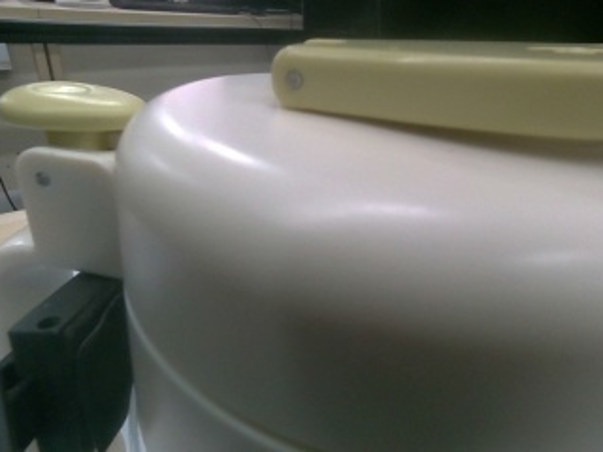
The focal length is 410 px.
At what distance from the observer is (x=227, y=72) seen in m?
1.420

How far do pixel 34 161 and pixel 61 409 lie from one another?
0.144 feet

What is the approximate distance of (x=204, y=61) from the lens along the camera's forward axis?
1.359m

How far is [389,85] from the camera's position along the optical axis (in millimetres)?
63

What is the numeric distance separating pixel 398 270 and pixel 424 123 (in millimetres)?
28

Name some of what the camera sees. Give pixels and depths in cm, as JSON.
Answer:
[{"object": "yellow handle", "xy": [498, 85], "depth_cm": 5.6}, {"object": "yellow round knob", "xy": [72, 106], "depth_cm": 7.2}]

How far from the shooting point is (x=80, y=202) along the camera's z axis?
7.7cm

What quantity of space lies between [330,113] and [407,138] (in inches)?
0.62

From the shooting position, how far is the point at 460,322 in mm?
46

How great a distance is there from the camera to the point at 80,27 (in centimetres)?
96.7

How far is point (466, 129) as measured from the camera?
0.199 ft

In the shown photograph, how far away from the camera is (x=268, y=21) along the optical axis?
1280 millimetres

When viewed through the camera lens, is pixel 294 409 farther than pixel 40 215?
No

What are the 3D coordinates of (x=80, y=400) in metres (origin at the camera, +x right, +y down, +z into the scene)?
(-0.037, 0.029, 0.068)

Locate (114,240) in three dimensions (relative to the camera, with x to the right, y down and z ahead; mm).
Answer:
(-35, 3, 78)

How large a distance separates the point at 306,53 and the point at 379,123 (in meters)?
0.017

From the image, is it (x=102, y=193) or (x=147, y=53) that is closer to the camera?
(x=102, y=193)

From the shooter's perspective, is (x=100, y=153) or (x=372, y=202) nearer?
(x=372, y=202)
